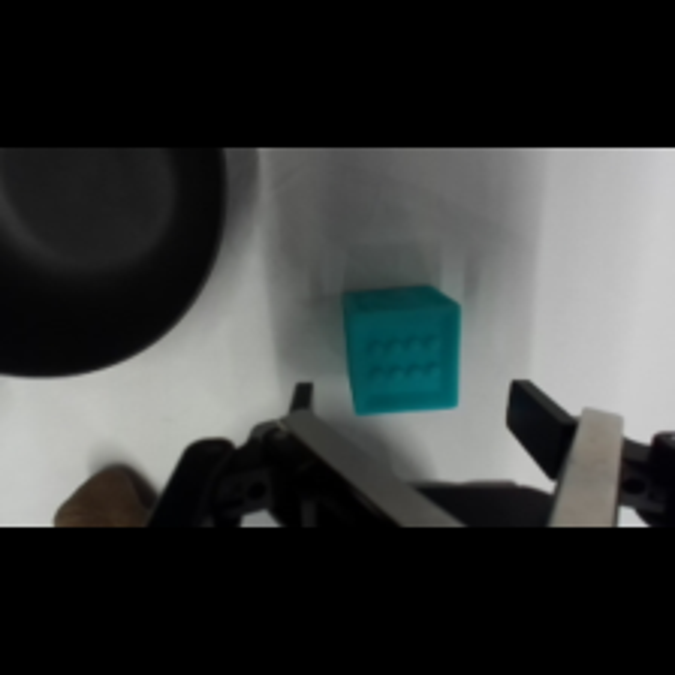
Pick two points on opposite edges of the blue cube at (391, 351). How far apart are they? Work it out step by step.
Physical span ≈ 5.4 cm
Edges: (348, 351), (459, 351)
Span in the image = 459 − 348 = 111 px
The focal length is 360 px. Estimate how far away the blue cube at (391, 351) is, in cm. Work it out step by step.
Depth = focal length × physical span ÷ span in the image = 360 × 5.4 ÷ 111 = 17.5 cm
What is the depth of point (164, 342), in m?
0.22
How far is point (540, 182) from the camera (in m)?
0.20
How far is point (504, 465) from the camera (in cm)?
25.4
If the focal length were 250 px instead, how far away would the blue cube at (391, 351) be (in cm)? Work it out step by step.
Depth = focal length × physical span ÷ span in the image = 250 × 5.4 ÷ 111 = 12.2 cm
